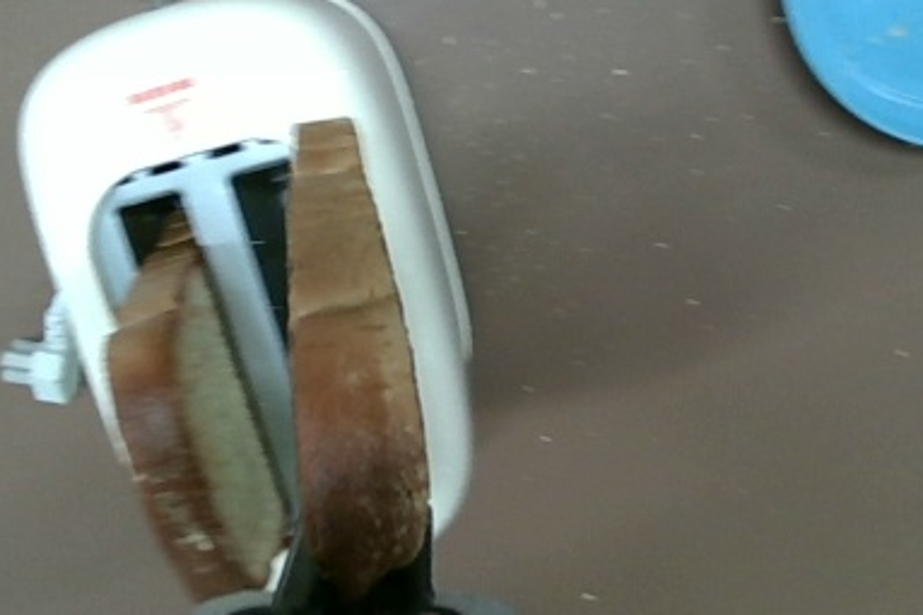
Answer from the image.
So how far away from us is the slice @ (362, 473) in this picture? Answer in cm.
12.8
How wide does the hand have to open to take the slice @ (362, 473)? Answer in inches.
0.7
